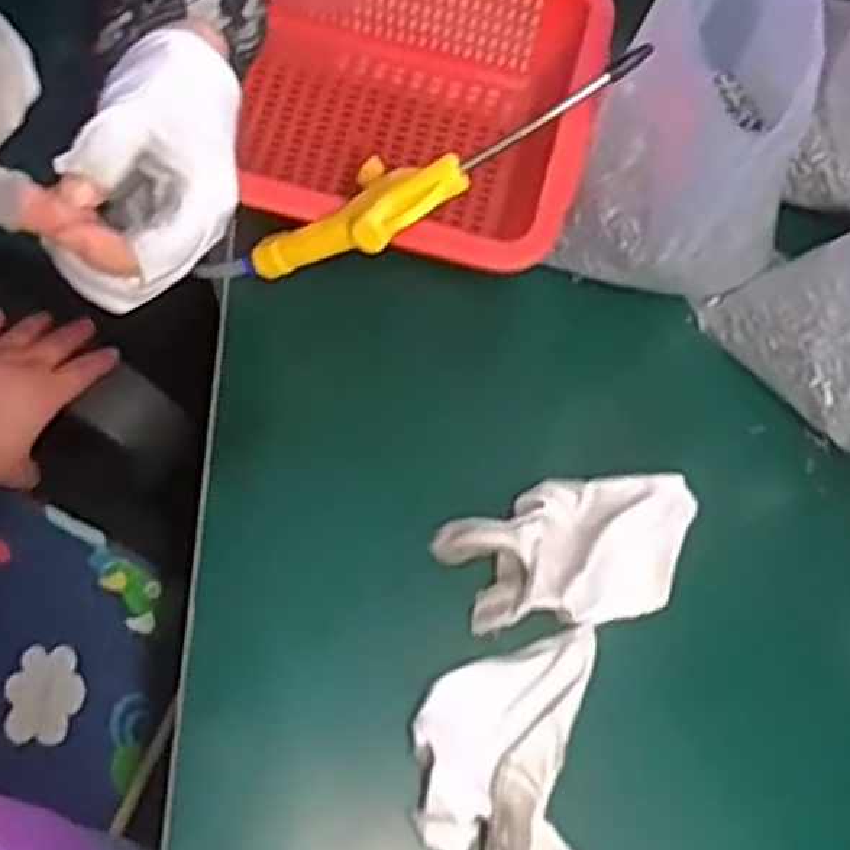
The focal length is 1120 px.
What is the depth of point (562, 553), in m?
0.57
